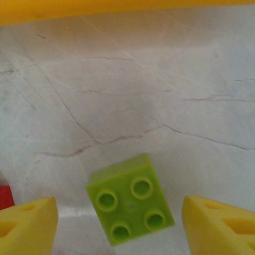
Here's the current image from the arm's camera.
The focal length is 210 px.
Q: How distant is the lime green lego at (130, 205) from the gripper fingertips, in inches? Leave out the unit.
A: 0.3
